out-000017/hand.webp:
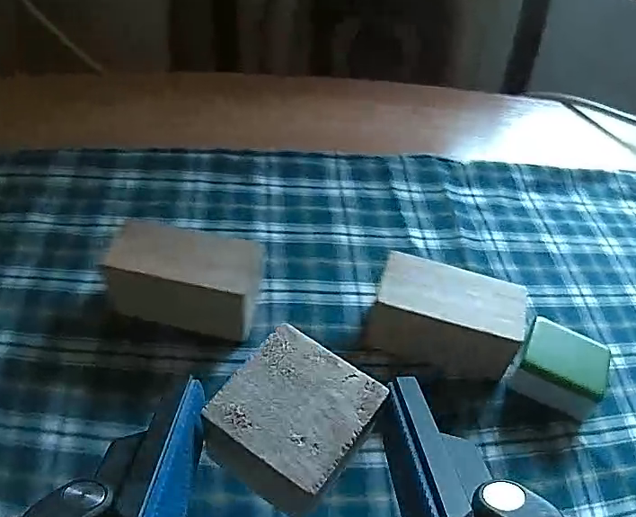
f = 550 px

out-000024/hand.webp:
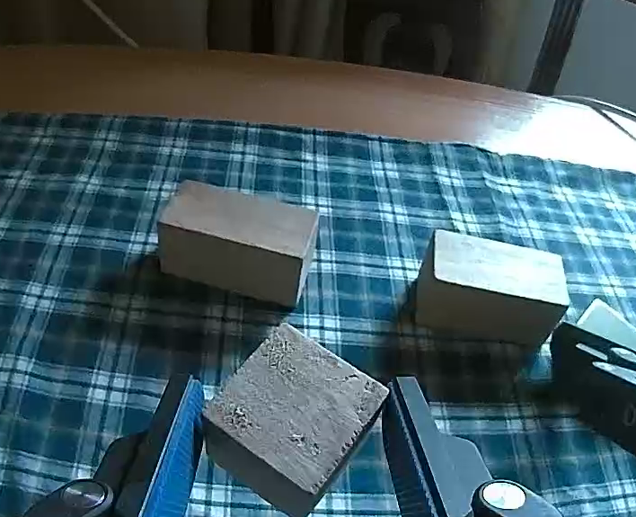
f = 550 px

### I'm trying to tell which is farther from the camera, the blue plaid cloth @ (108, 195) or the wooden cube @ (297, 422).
the blue plaid cloth

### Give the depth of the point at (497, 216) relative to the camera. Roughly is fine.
0.29 metres

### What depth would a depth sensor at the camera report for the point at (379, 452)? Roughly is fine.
0.18 metres

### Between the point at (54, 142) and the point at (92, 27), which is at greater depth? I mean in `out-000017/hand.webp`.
the point at (92, 27)

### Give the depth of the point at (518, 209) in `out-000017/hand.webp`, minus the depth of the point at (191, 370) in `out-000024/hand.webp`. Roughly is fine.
0.11 metres

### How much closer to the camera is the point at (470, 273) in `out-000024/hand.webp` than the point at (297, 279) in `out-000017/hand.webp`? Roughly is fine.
0.03 metres

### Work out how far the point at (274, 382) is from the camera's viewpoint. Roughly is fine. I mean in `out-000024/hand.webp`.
0.12 metres

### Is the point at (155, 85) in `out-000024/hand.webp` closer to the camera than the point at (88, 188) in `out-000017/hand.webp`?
no

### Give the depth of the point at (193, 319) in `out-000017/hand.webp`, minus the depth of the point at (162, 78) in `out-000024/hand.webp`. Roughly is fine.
-0.14 metres

